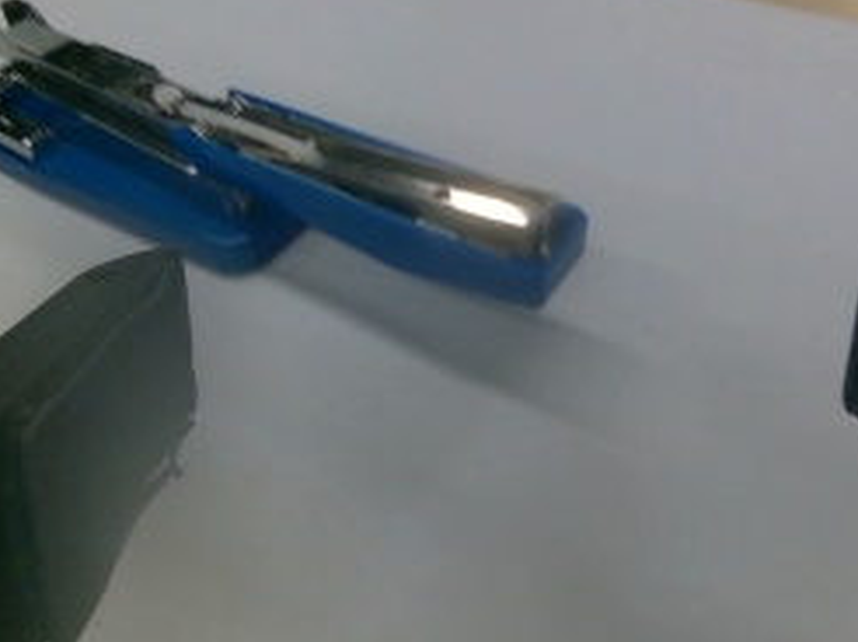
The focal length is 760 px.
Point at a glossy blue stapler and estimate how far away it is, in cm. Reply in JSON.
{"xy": [214, 169], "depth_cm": 20.4}
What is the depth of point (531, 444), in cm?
16.5
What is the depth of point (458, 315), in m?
0.19
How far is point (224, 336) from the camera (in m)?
0.19
